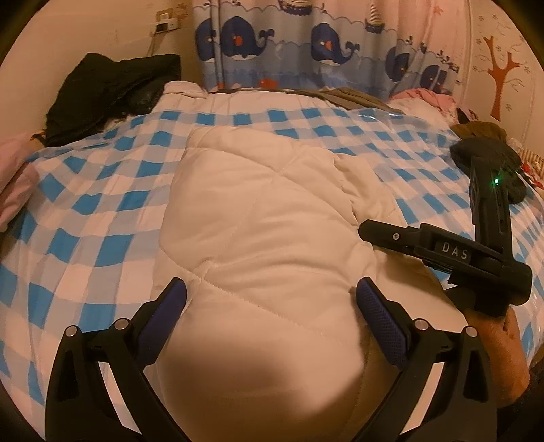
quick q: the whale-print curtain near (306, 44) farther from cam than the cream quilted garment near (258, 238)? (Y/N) Y.
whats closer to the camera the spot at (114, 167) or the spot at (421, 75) spot at (114, 167)
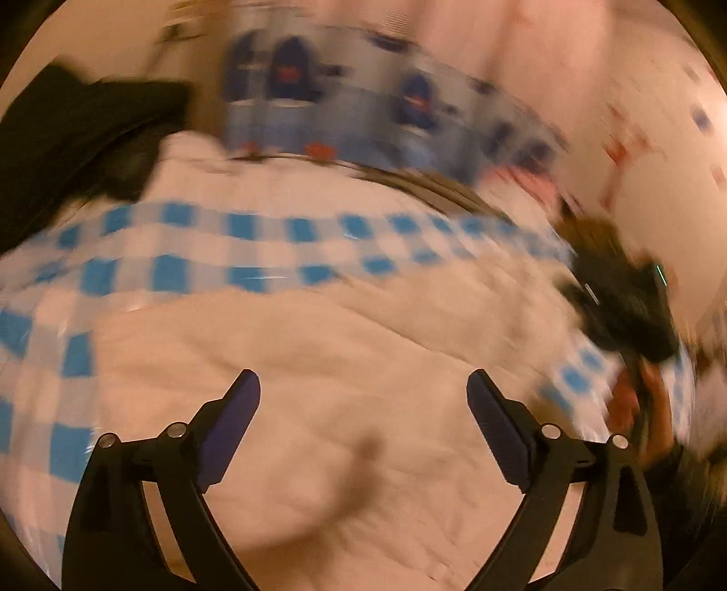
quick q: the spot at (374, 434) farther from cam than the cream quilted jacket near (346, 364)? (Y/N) N.
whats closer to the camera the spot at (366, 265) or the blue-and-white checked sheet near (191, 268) blue-and-white checked sheet near (191, 268)
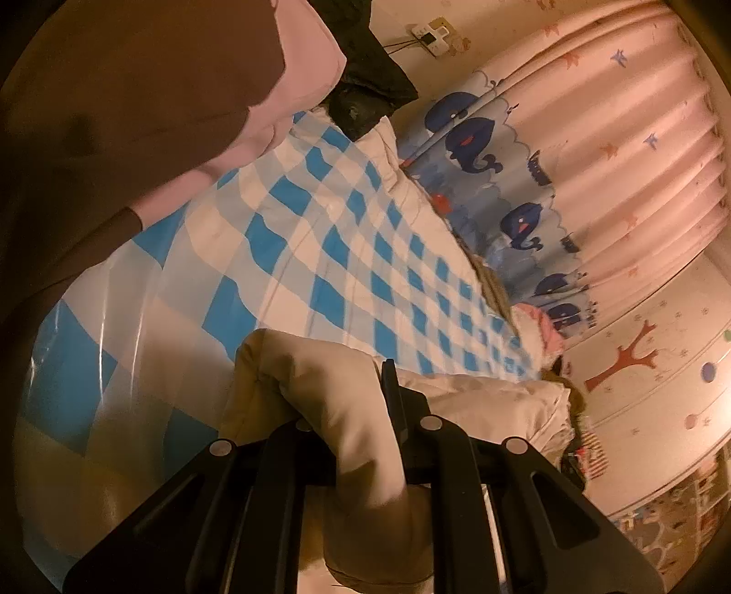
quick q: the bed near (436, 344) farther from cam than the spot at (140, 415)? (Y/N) Y.
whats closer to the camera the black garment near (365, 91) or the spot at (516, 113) black garment near (365, 91)
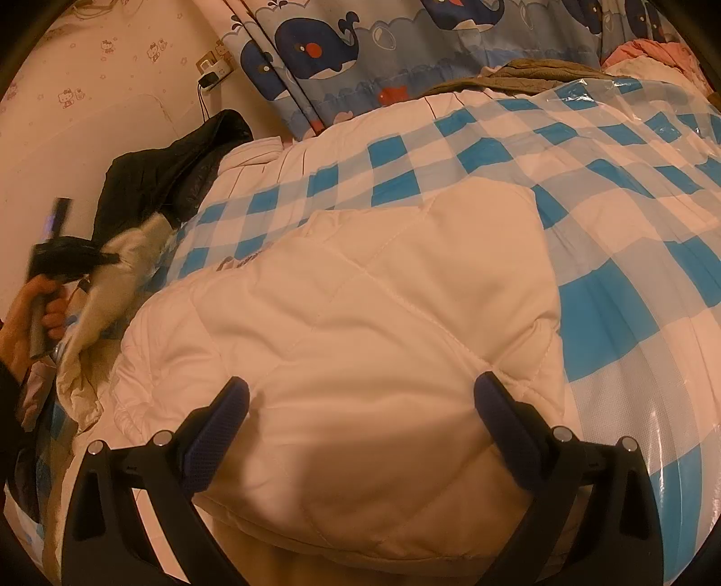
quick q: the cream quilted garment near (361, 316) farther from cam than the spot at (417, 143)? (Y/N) N.
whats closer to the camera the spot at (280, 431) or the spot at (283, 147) spot at (280, 431)
